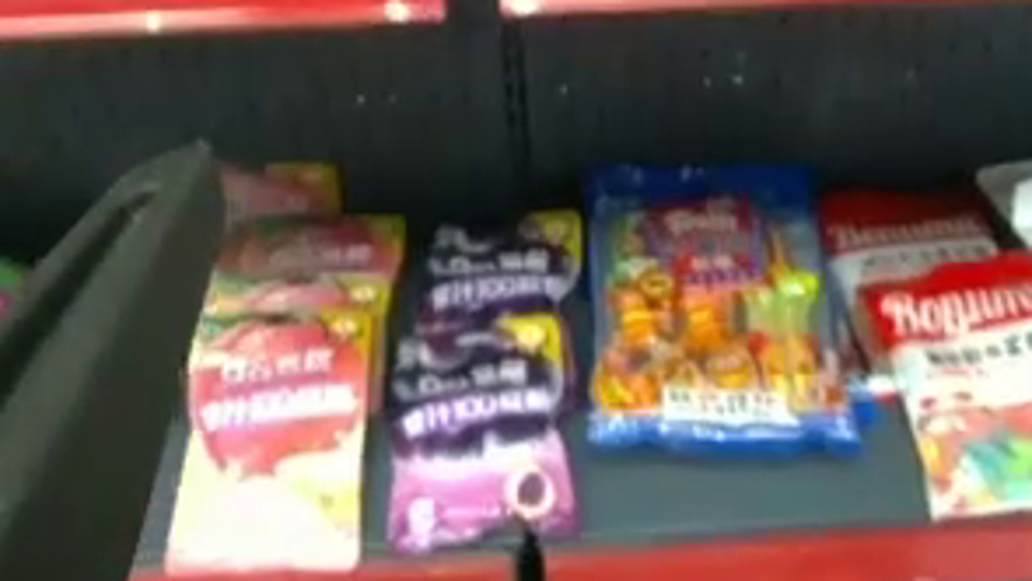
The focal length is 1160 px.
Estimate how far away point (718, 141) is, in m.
0.822
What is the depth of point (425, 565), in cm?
64.4
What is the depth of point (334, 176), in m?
0.818
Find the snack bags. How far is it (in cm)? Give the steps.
Position in the image: (683, 309)
Opposite edges: (589, 309), (830, 309)
Size in pixels = 830 - 589 = 241 px
True size ≈ 15.2 cm
Distance = focal length * true size / size in pixels = 1160 * 15.2 / 241 = 73.2 cm
